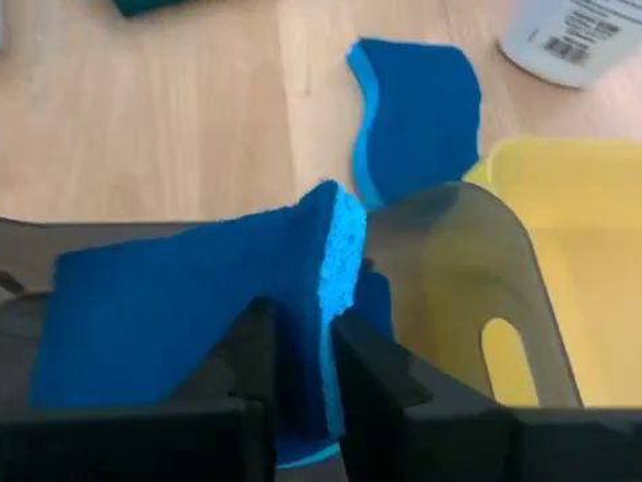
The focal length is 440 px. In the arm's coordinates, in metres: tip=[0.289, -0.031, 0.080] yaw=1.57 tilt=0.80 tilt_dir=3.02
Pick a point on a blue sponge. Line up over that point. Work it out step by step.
Blue sponge: at (232, 301)
Spot straight below the gripper: (302, 318)
Gap right in the picture ≈ -0.018 m
Gap up in the picture ≈ 0.004 m
Picture right, in the arm's axes = (cos(yaw), sin(yaw)) = (cos(1.57), sin(1.57)) = (0.001, 1.000)
Picture up, in the arm's axes = (-sin(yaw), cos(yaw)) = (-1.000, 0.001)
Move = gap right * picture right + gap up * picture up = -0.018 * (0.001, 1.000) + 0.004 * (-1.000, 0.001) = (-0.004, -0.018) m
Goal = tip + move = (0.289, -0.031) + (-0.004, -0.018) = (0.285, -0.049) m
Distance to move = sqrt((-0.004)^2 + (-0.018)^2) = 0.018 m
Lined up to begin with (within 0.02 m)? 0.018 < 0.02, so yes
